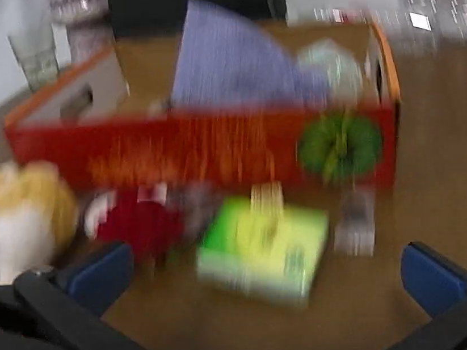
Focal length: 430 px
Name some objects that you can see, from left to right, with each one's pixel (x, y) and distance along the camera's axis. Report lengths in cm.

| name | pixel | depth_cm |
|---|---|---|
| clear drinking glass | [33, 48] | 64.5 |
| red cardboard box | [106, 122] | 30.2 |
| red plush toy | [138, 218] | 26.0 |
| green box | [277, 256] | 22.8 |

